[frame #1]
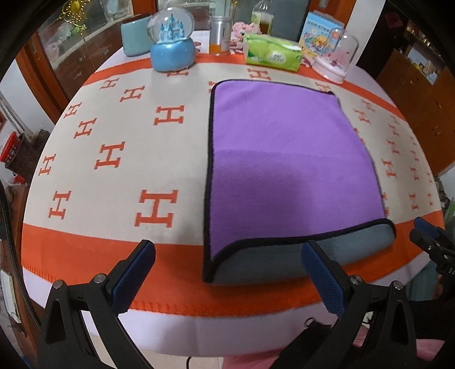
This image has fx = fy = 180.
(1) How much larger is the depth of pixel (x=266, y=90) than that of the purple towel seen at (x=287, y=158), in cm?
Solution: ~5.7 centimetres
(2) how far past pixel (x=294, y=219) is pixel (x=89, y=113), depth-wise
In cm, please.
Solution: ~5.5 centimetres
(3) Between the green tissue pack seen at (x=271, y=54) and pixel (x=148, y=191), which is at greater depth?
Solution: The green tissue pack seen at (x=271, y=54)
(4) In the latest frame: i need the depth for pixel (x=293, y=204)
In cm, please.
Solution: ~19.8 centimetres
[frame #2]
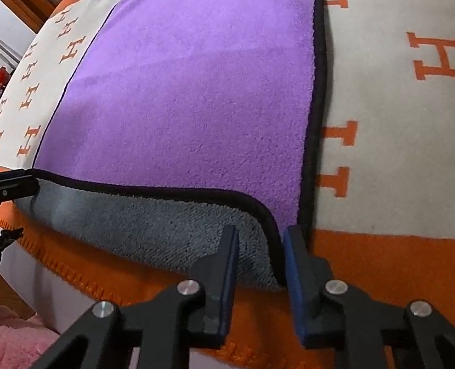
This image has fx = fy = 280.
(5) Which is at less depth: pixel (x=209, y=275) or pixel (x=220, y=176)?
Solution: Pixel (x=209, y=275)
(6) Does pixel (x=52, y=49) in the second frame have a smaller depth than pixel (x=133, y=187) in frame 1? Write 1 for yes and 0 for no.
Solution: 0
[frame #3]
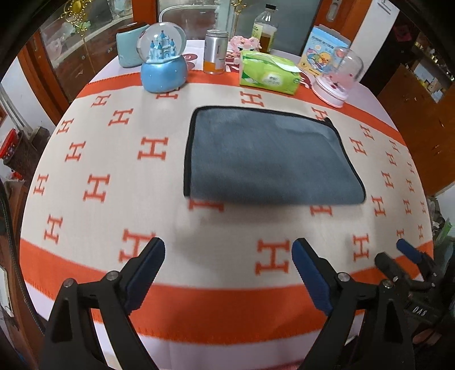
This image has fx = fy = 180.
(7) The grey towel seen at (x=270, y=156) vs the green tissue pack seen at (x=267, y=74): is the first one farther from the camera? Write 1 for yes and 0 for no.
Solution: 0
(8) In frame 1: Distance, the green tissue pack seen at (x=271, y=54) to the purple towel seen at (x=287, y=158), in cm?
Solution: ~27.8 centimetres
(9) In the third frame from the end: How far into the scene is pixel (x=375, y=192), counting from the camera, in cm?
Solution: ~21.8 centimetres
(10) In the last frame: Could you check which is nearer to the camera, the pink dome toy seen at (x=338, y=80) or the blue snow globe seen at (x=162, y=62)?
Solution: The blue snow globe
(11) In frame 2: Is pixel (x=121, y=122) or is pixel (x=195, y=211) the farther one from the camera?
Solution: Pixel (x=121, y=122)
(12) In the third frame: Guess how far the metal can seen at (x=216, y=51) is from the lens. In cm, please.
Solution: ~29.9 centimetres
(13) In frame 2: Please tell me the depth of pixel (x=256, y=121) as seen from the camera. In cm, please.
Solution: ~16.5 centimetres
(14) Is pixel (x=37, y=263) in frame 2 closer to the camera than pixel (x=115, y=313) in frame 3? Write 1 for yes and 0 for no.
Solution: 0
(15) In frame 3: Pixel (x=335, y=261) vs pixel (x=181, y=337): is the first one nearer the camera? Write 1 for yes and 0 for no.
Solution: 0
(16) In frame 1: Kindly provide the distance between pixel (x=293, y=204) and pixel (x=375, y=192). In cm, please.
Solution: ~17.5 centimetres
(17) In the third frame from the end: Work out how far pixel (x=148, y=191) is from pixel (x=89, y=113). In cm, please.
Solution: ~24.6 centimetres
